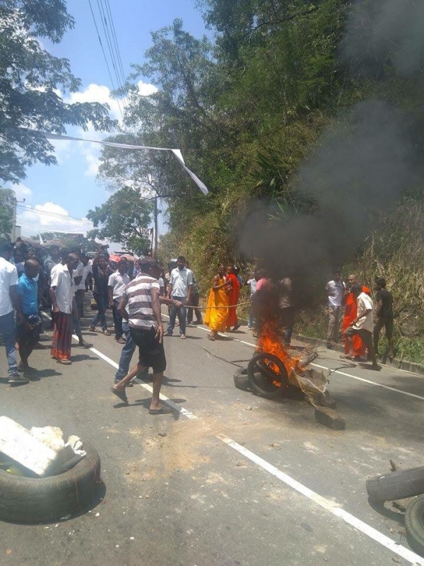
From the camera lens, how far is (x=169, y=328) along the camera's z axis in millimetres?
11031

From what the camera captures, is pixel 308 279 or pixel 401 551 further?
pixel 308 279

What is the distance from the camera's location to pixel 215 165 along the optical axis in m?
22.6

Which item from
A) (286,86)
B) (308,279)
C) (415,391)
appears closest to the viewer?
(415,391)

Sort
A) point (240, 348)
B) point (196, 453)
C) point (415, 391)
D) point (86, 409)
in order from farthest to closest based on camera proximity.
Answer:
point (240, 348), point (415, 391), point (86, 409), point (196, 453)

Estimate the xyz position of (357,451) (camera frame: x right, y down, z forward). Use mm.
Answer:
(1445, 1669, 4637)

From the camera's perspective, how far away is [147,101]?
24281mm

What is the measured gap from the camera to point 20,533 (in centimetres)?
305

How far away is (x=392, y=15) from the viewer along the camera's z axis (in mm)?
13875

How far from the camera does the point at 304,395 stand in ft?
20.0

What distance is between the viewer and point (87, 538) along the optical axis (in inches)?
119

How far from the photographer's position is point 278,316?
8.66 m

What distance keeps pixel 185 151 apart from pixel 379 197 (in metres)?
12.6

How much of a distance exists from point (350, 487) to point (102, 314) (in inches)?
306

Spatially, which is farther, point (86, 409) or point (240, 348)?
point (240, 348)

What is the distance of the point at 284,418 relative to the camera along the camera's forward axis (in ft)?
17.9

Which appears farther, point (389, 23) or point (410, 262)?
point (389, 23)

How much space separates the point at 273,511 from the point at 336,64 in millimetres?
16767

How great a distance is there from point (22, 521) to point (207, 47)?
25000 millimetres

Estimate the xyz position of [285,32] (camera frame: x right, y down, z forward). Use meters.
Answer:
(2.80, -9.61, 17.95)

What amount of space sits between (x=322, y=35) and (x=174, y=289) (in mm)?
11896

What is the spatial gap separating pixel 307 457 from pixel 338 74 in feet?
52.4

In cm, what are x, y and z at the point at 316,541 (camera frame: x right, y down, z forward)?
(69, 171, 310)
